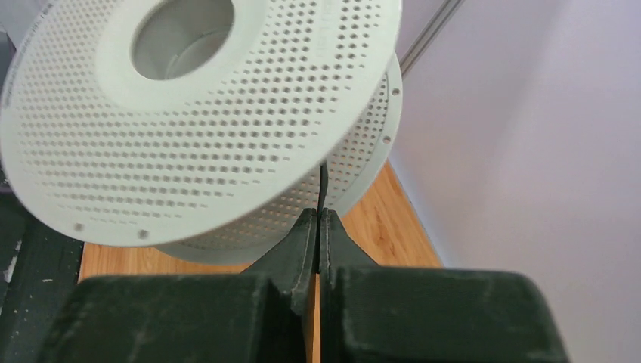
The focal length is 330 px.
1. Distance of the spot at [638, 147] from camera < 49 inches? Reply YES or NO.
YES
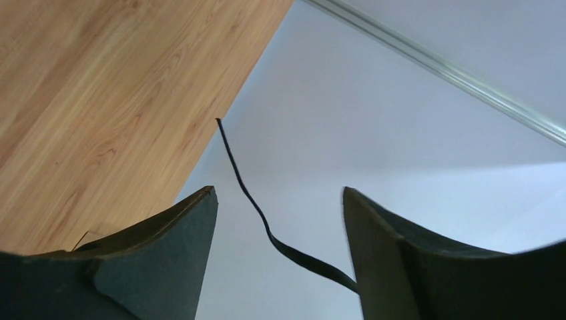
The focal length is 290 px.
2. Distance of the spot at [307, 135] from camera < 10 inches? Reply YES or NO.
NO
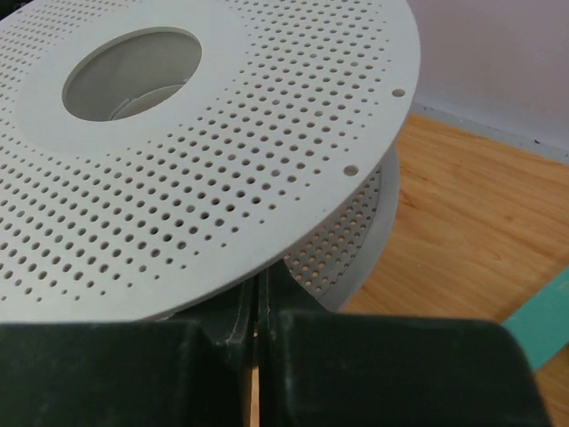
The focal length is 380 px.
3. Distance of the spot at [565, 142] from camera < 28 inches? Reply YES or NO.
YES
